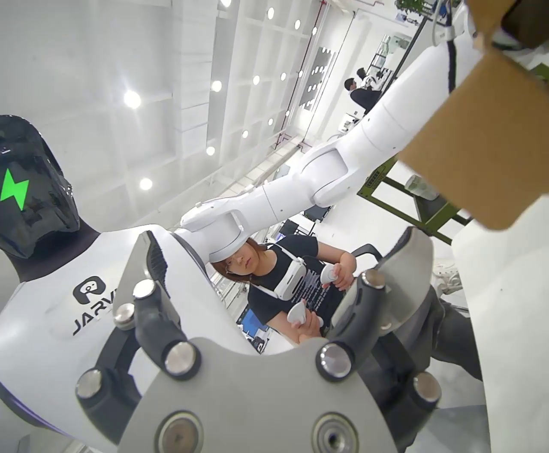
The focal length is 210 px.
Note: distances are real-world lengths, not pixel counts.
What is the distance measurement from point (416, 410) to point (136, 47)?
14.072ft

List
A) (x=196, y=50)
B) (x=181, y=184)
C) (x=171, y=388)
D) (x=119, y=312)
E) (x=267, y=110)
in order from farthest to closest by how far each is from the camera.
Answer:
(x=267, y=110)
(x=181, y=184)
(x=196, y=50)
(x=119, y=312)
(x=171, y=388)

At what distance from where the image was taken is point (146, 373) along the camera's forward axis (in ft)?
0.73

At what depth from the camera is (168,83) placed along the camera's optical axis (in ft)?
11.21

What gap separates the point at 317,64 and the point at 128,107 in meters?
4.34

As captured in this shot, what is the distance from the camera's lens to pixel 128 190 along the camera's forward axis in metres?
3.80

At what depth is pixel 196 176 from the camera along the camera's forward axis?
4843mm

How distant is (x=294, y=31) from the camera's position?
436.3 centimetres

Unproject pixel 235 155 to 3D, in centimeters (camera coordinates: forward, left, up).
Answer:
(536.3, 96.8, 159.6)

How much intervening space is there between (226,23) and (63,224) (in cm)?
467.8

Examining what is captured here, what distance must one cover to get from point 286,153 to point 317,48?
103.81 inches

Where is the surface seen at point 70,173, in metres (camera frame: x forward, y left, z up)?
(2.926, 3.110, 0.659)

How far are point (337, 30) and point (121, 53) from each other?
4.34 meters

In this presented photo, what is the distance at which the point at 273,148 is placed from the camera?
6.26m

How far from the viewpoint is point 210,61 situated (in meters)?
3.65

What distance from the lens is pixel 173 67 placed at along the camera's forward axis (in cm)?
333.8

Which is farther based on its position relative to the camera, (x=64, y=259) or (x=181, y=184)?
(x=181, y=184)

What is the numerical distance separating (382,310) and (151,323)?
0.248ft

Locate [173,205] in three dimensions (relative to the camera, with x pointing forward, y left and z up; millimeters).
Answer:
(4602, 2243, 249)

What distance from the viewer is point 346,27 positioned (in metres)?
4.16

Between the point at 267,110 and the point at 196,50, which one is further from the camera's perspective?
the point at 267,110

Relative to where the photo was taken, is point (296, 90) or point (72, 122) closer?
point (72, 122)

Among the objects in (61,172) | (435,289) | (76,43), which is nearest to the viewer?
(61,172)
